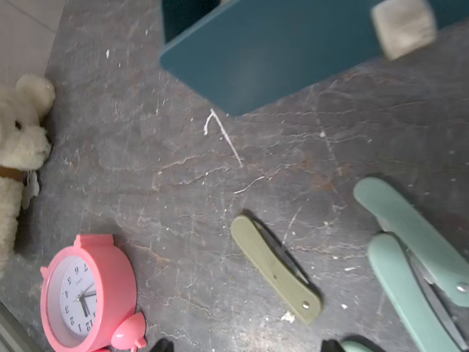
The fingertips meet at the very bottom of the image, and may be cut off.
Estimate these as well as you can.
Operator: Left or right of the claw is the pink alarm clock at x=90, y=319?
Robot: Left.
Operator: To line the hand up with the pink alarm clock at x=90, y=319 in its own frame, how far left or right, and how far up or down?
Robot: Left by 0.166 m and down by 0.140 m.
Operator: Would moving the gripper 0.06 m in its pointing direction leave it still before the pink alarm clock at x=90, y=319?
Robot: Yes.
